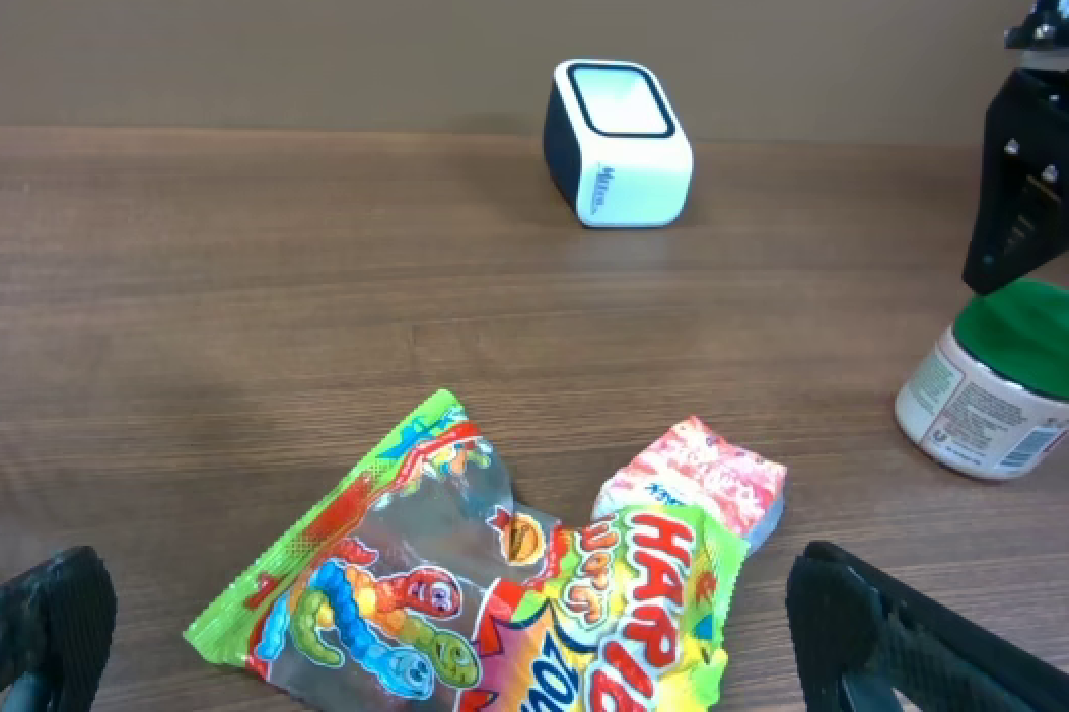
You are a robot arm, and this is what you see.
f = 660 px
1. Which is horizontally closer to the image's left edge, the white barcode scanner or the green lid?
The white barcode scanner
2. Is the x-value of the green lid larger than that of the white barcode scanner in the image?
Yes
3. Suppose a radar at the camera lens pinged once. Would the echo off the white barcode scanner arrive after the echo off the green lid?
Yes
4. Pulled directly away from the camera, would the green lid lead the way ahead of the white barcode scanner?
No
